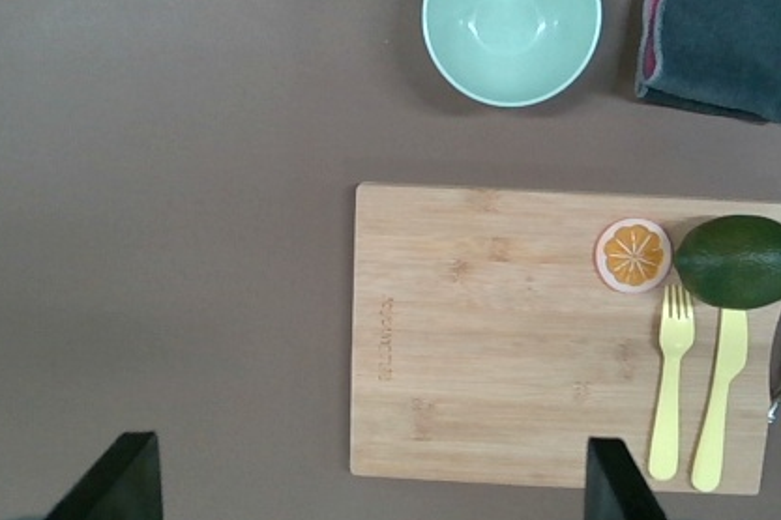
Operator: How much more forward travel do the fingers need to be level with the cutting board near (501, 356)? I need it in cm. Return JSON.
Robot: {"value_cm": 38.7}
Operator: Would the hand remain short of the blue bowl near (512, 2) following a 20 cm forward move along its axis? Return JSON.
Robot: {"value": true}
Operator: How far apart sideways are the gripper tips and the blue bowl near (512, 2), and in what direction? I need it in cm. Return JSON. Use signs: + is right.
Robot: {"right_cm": 7.4}
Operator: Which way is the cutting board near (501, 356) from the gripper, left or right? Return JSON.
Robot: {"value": "right"}
